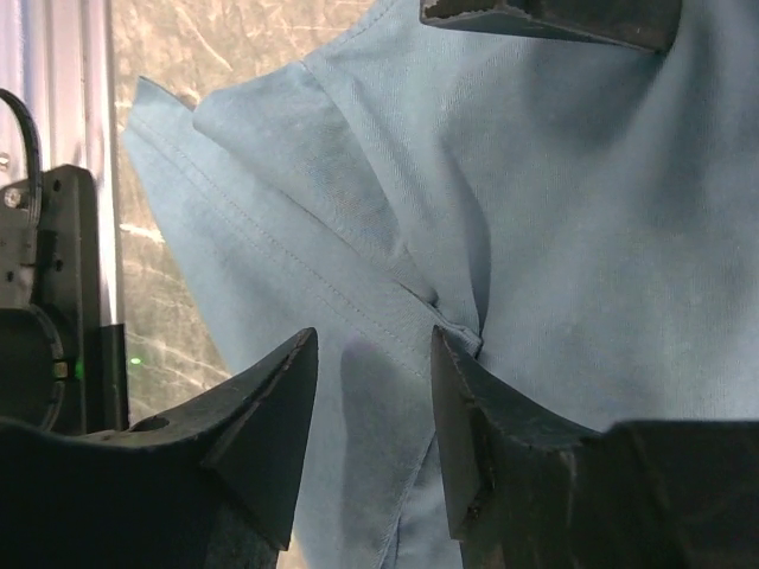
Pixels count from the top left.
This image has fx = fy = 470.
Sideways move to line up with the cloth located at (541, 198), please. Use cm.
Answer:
Close to 5.3 cm to the right.
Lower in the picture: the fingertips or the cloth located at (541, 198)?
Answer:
In the picture, the fingertips appear lower than the cloth located at (541, 198).
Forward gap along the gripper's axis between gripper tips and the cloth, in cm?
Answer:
I'd say 3.2 cm.
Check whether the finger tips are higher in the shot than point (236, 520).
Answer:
Yes.
